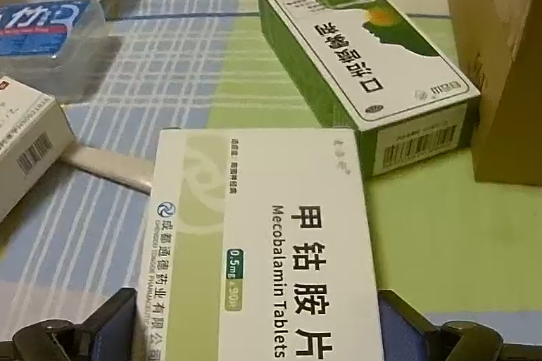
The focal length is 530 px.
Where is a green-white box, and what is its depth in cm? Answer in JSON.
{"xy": [364, 69], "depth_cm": 20.2}
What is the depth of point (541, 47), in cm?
14.4
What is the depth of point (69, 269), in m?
0.188
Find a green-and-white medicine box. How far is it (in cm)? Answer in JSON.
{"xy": [259, 343], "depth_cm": 12.5}
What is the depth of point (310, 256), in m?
0.139
